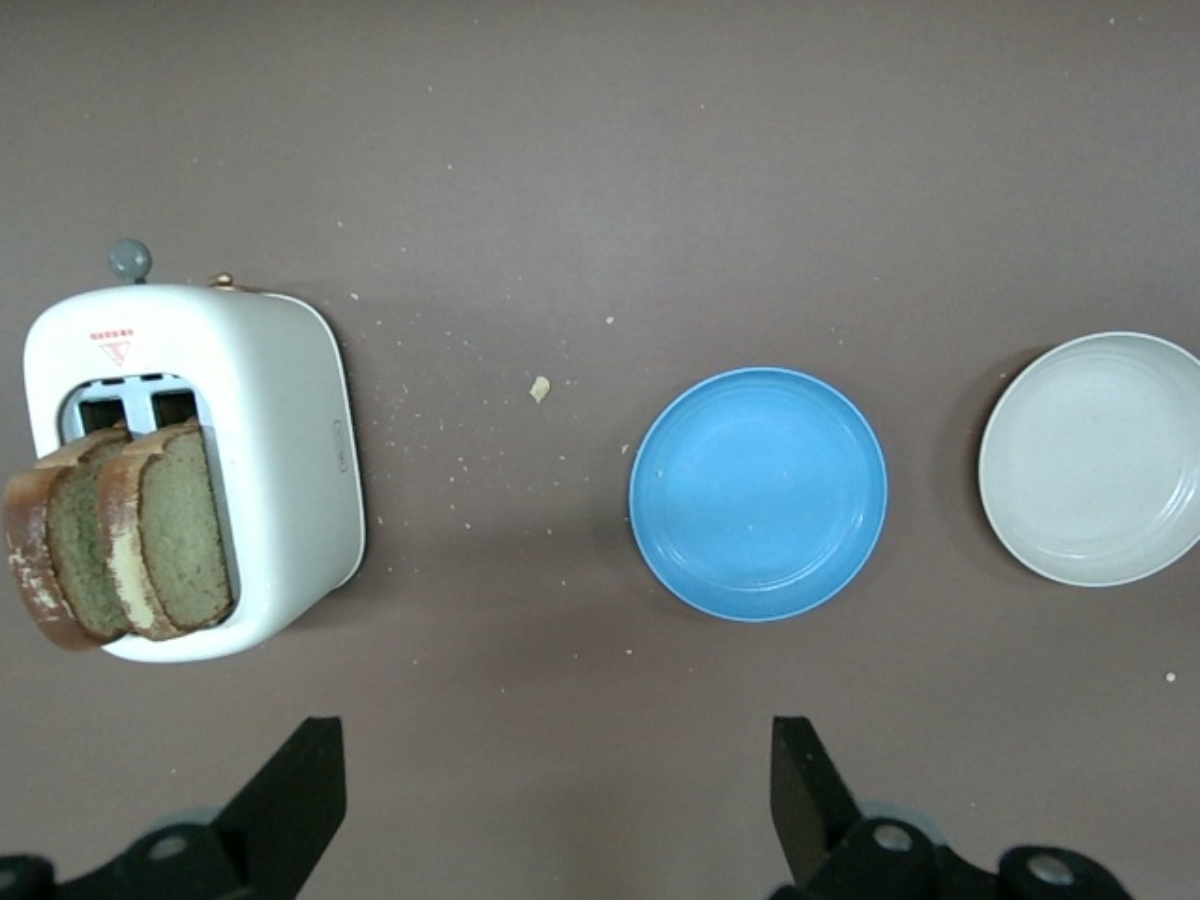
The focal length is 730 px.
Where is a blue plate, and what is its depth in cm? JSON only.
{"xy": [760, 477], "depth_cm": 57.1}
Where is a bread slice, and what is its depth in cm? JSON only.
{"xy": [51, 525], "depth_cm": 34.9}
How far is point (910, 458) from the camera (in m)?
0.575
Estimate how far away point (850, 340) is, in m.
0.563
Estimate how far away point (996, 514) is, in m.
0.565
